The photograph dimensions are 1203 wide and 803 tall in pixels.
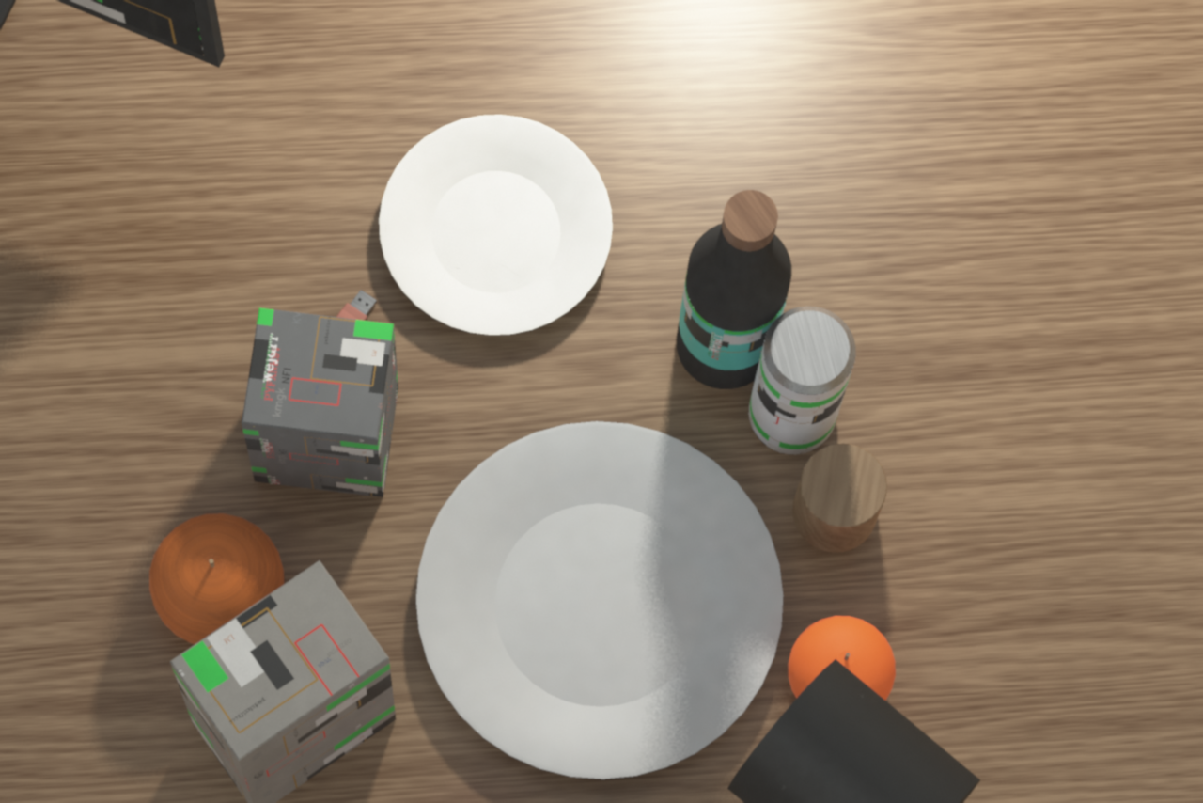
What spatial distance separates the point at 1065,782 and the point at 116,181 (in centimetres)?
68.1

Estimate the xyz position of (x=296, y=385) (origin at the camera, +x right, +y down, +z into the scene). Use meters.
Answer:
(-0.174, -0.009, 2.126)

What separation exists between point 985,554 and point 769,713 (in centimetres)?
16.4

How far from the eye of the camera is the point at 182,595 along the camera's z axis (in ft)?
7.055

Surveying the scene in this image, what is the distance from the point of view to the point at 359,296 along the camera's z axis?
226.9cm

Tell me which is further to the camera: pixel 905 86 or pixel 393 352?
pixel 905 86

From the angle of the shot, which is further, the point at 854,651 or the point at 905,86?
the point at 905,86

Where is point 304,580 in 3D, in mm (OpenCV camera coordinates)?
(-163, 98, 2054)

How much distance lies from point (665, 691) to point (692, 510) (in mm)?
111

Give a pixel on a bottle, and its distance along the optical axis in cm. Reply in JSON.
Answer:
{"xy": [733, 293], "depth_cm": 211.5}

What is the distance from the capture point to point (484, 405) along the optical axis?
2.258m

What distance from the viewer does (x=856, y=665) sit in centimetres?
216.0

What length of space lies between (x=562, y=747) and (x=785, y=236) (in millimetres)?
351

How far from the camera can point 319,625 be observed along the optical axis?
80.57 inches

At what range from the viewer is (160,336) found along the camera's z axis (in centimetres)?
226.4

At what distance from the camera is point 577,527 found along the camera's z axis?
87.93 inches

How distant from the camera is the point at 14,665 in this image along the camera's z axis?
2.204m
